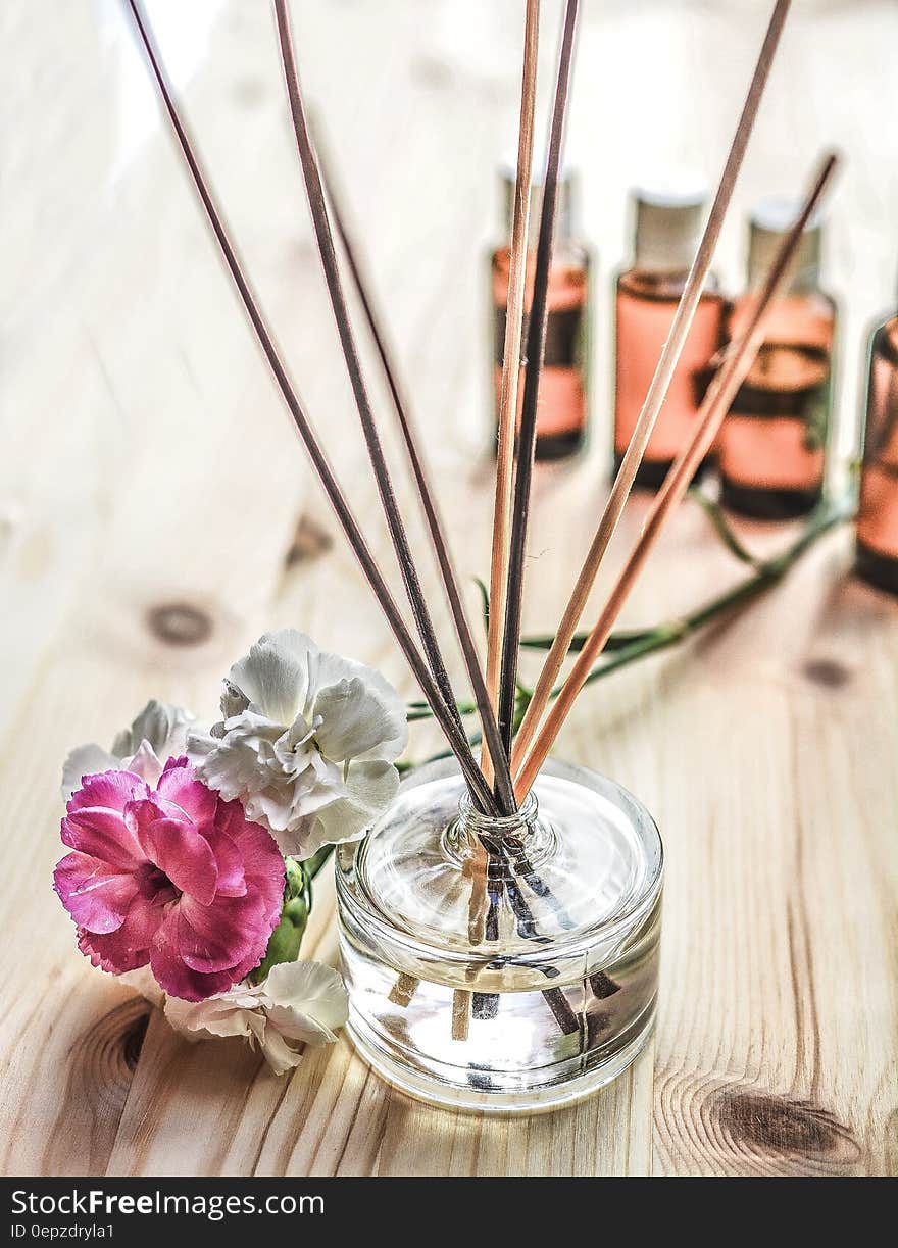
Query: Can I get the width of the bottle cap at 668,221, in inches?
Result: 0.9 inches
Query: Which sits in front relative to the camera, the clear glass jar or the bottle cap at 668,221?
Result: The clear glass jar
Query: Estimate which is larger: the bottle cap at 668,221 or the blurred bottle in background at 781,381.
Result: The blurred bottle in background
